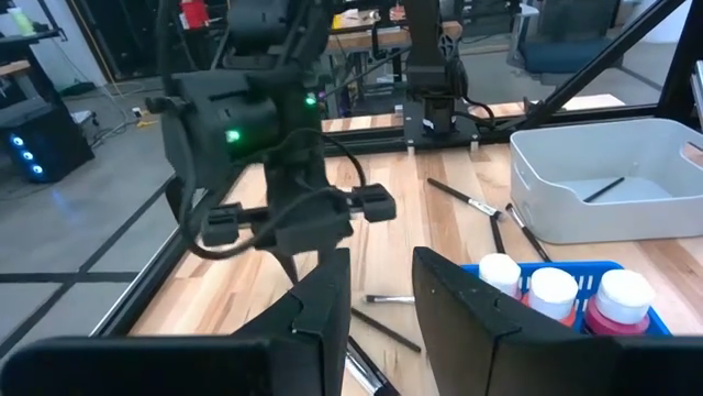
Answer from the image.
Is the pink paint bottle seen at [618, 306] on the left or right of the gripper as seen in the photo?
right
You're looking through the wrist camera. How would you move to aim straight at the blue slatted basket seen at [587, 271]?
right 7.3 inches, down 3.9 inches
Along the approach axis only, how far from the fingertips to the pink paint bottle seen at [618, 306]?
3.3 inches
Ignoring left-right and up-down, how far ahead of the fingers along the tool axis is the blue slatted basket?
6.4 inches
Is it an upward or downward move in the gripper's image to point at the pink paint bottle seen at [618, 306]?
down
